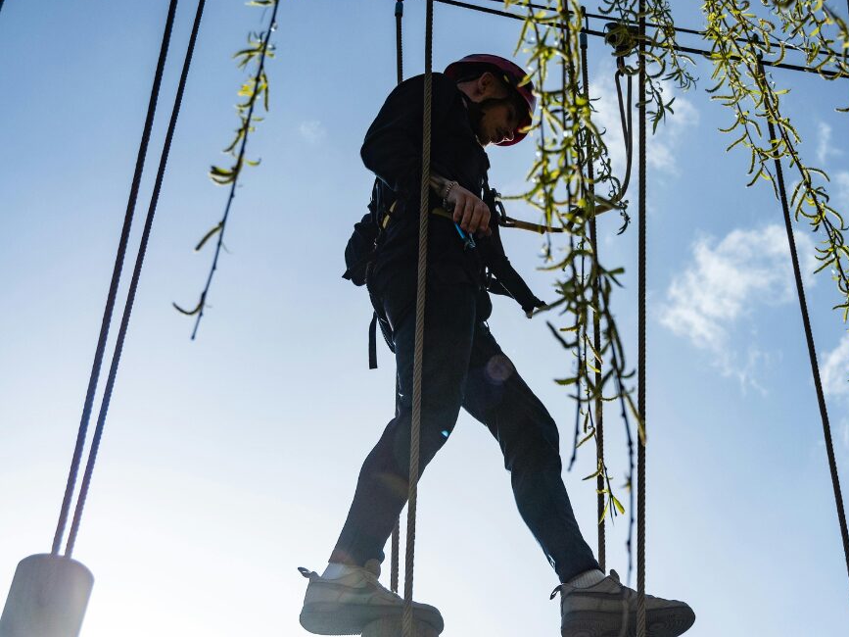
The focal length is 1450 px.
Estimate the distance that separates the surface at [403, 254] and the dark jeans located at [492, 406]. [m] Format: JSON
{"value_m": 0.55}
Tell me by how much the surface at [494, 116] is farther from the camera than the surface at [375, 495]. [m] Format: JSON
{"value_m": 0.65}
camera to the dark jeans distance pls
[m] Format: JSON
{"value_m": 4.48}
